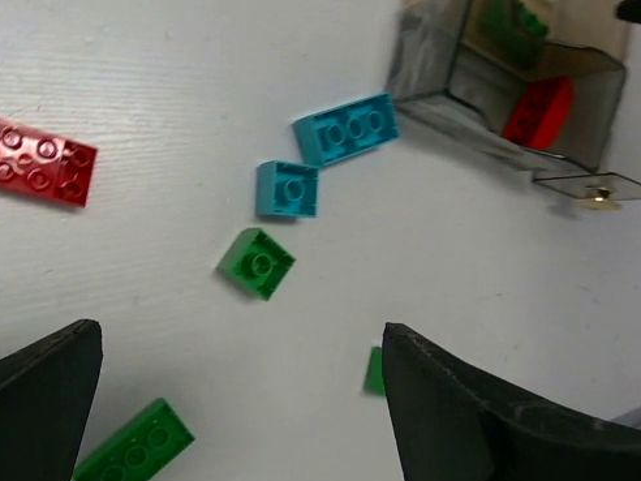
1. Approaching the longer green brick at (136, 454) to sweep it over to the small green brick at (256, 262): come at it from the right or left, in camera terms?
Left.
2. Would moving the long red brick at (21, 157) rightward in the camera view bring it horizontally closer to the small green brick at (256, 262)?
Yes.
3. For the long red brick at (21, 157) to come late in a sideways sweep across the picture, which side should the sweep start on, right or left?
Right.
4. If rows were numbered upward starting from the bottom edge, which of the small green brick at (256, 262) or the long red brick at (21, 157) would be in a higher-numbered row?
The long red brick.
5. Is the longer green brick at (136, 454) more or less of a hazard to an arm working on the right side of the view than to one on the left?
Less.
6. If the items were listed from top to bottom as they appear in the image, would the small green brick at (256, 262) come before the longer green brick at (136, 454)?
Yes.
